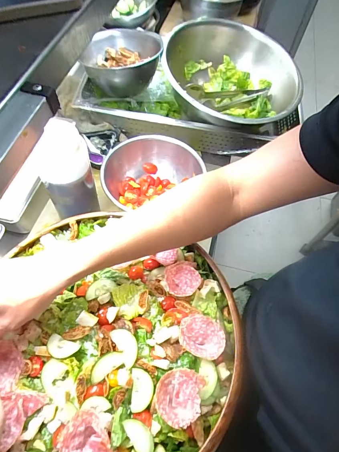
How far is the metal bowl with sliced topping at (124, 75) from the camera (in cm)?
65.9
